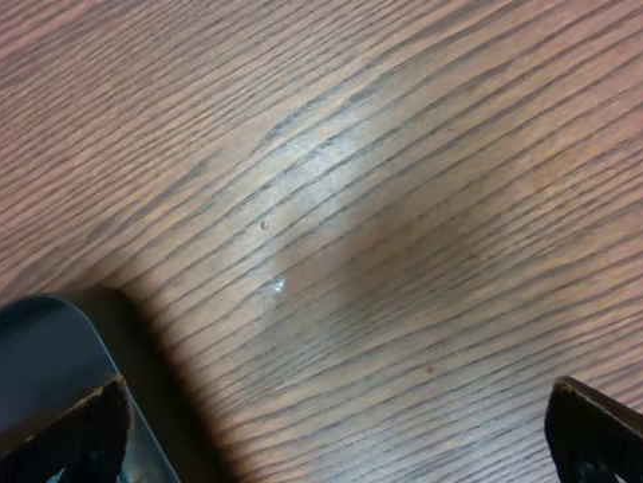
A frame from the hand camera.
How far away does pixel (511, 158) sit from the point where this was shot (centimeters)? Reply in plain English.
Close to 19.9 cm.
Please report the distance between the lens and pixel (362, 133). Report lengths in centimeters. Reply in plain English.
It's 20.4 cm away.
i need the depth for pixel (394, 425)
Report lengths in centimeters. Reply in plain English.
Maybe 22.3 cm.
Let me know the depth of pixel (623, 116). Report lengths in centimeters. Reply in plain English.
About 19.1 cm from the camera.
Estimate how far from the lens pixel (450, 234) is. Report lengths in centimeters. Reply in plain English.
Looks like 20.6 cm.
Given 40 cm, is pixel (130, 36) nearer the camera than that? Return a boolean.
True
